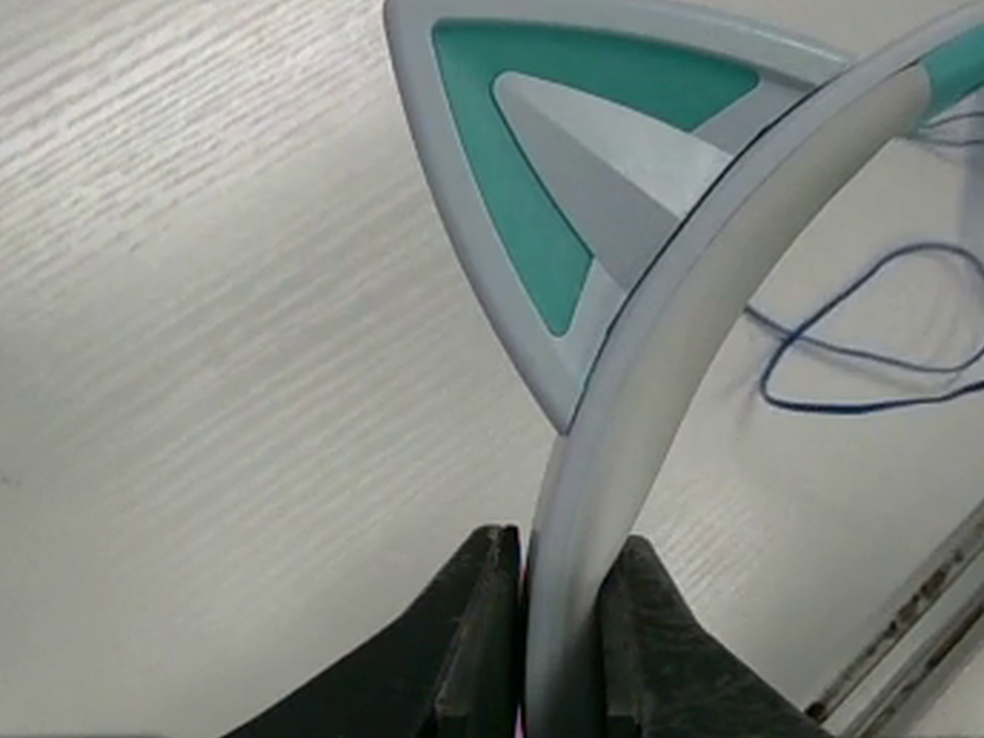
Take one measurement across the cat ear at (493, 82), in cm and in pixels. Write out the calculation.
True size: about 4.0 cm
Edges: (386, 0), (679, 225)
Size in the image = sqrt((679 - 386)^2 + (225 - 0)^2) = 369 px
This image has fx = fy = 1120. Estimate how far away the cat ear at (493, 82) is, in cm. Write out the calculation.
Depth = focal length * true size / size in the image = 1120 * 4.0 / 369 = 12.1 cm
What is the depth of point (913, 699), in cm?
35.6
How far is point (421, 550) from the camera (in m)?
0.298
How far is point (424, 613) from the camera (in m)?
0.112
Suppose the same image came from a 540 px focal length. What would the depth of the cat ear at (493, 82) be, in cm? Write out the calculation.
Depth = focal length * true size / size in the image = 540 * 4.0 / 369 = 5.9 cm
